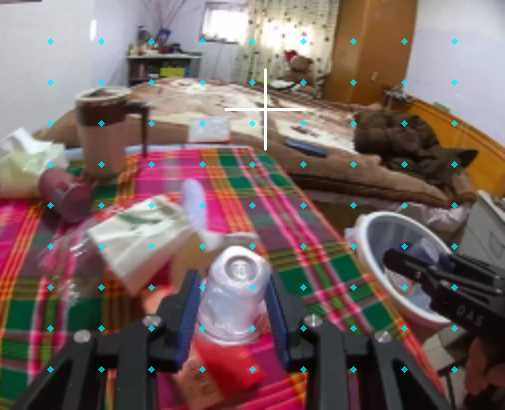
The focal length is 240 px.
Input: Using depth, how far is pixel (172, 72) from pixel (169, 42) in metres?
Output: Somewhere around 0.54 m.
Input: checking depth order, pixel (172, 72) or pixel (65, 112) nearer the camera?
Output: It looks like pixel (65, 112) is nearer.
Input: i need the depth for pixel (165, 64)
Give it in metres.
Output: It's 2.07 m away.
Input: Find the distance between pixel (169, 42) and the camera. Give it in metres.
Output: Roughly 2.13 m from the viewpoint.
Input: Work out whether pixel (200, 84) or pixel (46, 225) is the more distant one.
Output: My answer is pixel (200, 84).
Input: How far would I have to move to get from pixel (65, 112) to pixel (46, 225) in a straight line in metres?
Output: Around 1.60 m.
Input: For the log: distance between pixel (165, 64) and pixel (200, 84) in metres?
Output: I get 0.99 m.
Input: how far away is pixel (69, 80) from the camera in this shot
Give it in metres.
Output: 1.14 m, roughly.
